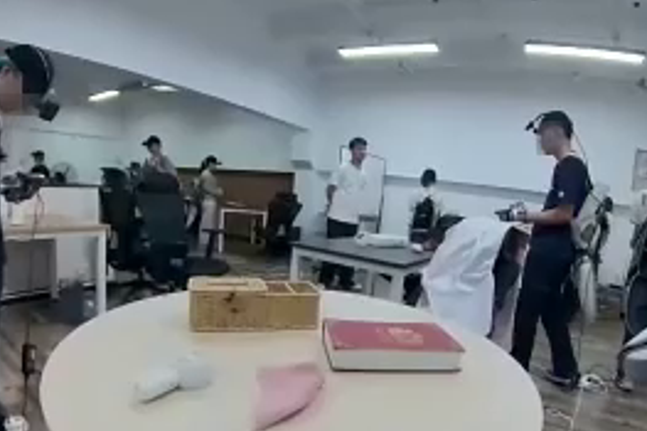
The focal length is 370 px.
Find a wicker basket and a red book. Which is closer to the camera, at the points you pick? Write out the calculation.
Wicker basket: pixel (227, 304), depth ≈ 82.5 cm
Red book: pixel (357, 343), depth ≈ 72.5 cm
Comparison: 72.5 < 82.5
Closer to the camera: red book
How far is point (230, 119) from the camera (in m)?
5.76
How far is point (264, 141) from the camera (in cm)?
571.3
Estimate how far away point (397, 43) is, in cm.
391.3
